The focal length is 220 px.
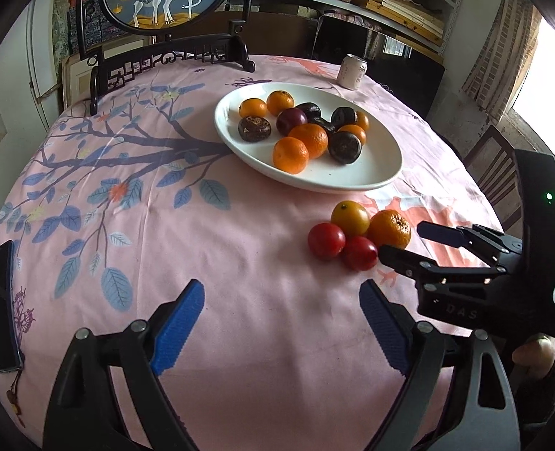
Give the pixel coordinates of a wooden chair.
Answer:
[497,172]

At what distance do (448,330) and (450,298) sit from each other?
118mm

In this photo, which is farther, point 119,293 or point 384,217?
point 384,217

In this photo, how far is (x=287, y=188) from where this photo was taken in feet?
0.750

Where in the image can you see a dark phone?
(3, 306)

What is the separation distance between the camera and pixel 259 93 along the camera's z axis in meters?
0.302

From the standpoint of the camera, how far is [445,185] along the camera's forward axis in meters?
0.295

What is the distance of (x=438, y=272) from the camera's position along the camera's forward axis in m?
0.112

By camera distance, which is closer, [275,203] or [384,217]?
[384,217]

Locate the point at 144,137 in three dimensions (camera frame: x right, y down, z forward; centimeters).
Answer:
(-18.2, -11.9, 24.7)

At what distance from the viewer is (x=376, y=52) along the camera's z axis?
1.845m

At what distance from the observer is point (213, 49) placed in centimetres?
39.8

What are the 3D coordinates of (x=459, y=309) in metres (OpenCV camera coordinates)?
(0.104, 0.049, 0.088)

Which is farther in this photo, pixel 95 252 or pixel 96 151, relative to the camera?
pixel 96 151

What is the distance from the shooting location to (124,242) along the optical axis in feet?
0.536

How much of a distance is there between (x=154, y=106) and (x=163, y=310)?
1.168 feet

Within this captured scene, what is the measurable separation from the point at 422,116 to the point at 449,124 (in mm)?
223

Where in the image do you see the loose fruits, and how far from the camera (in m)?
(353, 226), 0.183 m

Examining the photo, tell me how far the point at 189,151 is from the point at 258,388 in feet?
0.815

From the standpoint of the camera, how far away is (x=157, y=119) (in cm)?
27.4
